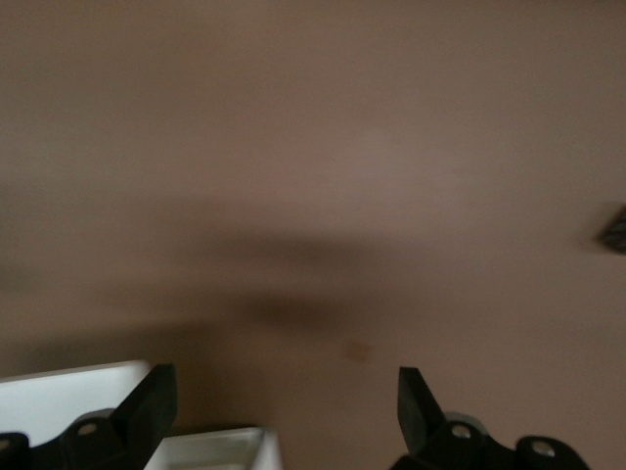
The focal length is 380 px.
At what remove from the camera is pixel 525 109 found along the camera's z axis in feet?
1.31

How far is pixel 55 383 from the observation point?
25.4 cm

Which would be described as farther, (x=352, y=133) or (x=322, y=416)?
(x=322, y=416)

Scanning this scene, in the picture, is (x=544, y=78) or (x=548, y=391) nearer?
(x=544, y=78)

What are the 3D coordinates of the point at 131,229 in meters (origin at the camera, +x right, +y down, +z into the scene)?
(-0.217, -0.008, 0.445)

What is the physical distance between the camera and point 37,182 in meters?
0.45

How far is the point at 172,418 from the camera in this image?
144mm

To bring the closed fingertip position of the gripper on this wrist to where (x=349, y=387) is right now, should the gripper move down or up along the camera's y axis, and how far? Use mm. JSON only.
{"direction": "down", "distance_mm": 117}

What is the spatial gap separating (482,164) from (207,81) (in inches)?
12.48

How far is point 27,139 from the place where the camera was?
44.4 centimetres

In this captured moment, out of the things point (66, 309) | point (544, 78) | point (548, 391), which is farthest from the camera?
point (66, 309)

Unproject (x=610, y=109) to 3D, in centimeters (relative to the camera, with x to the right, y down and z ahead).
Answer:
(31.0, -13.3, 39.3)

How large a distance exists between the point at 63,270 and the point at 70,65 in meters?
0.24

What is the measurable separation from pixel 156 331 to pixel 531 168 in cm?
46.7

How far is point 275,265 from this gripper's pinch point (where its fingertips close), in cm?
27.6

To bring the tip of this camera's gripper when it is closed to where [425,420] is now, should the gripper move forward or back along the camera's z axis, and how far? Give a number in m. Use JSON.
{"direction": "back", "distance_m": 0.050}

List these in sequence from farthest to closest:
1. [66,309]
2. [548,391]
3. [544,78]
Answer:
[66,309]
[548,391]
[544,78]

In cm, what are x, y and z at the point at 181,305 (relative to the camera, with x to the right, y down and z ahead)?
(-15.9, 8.3, 44.9)

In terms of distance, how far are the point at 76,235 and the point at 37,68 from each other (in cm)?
19.8

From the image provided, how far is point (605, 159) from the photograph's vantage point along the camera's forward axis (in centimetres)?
39.8

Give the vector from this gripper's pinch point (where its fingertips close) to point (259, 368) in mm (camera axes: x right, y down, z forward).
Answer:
(-56, 97, 286)

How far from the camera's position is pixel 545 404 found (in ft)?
1.41

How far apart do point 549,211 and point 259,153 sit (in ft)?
1.06

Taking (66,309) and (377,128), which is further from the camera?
(66,309)

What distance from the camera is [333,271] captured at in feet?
1.42

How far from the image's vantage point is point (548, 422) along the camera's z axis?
430mm

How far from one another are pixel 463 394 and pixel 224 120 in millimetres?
415
